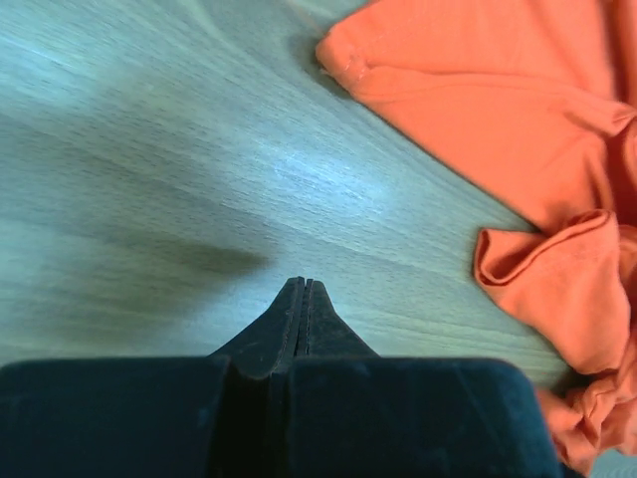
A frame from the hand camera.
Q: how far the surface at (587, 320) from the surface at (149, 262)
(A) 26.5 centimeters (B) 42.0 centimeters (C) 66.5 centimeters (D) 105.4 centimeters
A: (A) 26.5 centimeters
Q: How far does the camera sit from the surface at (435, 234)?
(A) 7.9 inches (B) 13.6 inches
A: (A) 7.9 inches
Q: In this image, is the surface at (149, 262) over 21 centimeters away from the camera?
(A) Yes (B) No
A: (B) No
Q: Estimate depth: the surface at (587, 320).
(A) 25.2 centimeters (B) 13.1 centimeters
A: (A) 25.2 centimeters
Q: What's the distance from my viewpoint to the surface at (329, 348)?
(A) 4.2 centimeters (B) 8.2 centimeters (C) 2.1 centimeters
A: (B) 8.2 centimeters
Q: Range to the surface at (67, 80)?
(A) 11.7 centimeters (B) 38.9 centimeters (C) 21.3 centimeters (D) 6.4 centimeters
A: (A) 11.7 centimeters
